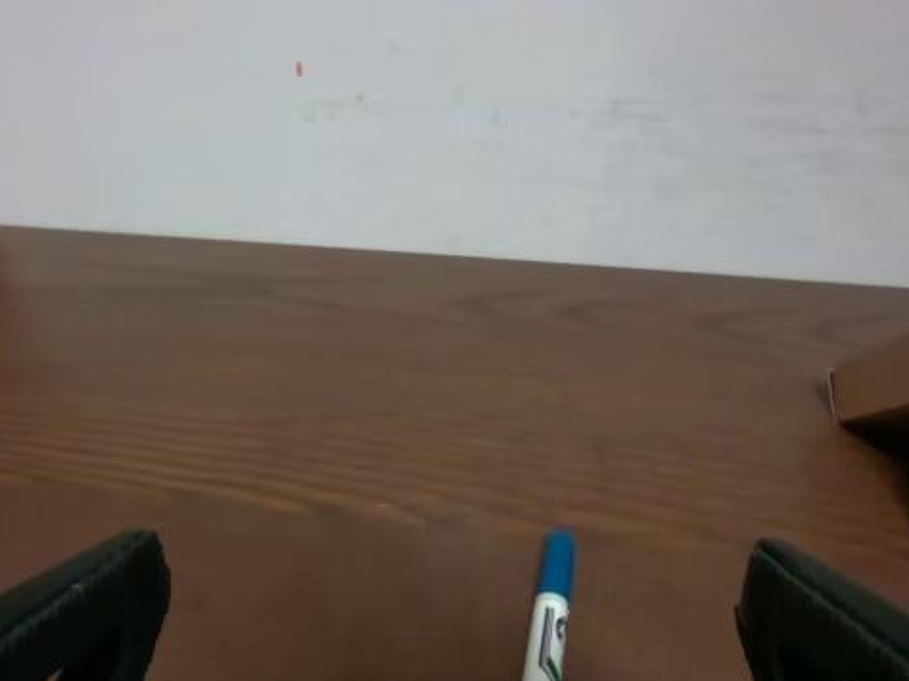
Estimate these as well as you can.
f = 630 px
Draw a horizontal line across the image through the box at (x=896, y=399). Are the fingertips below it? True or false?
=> true
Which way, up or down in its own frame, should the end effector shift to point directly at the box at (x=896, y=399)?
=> down
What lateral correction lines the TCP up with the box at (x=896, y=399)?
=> right: 0.249 m
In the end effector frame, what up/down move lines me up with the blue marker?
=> down: 0.146 m
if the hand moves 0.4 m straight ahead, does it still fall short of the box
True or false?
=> false
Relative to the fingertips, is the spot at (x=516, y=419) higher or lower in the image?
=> higher
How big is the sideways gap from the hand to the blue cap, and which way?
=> right: 0.053 m
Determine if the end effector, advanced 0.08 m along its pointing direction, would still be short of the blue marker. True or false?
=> true
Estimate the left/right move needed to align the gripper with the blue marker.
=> right: 0.043 m
